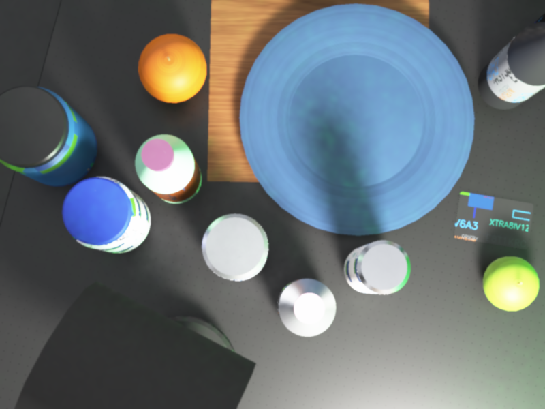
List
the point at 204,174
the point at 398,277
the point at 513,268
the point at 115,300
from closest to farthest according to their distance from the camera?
the point at 115,300, the point at 398,277, the point at 513,268, the point at 204,174

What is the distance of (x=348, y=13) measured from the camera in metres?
0.953

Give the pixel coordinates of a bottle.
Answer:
(168,168)

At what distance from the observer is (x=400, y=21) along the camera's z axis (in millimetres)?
953

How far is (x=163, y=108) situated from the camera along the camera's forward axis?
95.5 centimetres

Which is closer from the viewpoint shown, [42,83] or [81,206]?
[81,206]

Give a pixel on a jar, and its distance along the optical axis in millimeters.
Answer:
(105, 215), 810 millimeters

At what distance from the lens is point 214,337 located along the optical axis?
2.939ft

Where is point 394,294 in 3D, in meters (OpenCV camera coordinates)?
(0.139, 0.103, 0.938)

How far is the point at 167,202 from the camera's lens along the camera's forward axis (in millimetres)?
944

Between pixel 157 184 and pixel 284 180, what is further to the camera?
pixel 284 180

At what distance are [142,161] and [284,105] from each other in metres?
0.217

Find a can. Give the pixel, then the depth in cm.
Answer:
[377,268], 80.6 cm

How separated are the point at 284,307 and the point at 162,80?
0.914 ft

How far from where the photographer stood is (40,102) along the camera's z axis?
0.809 meters

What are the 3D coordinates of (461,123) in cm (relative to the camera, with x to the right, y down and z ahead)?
(21.7, -9.3, 94.3)

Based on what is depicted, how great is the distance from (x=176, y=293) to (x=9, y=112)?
27.3 cm

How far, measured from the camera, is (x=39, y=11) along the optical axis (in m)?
1.652

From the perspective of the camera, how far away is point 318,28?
953 mm

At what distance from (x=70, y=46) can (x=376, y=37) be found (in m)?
0.356
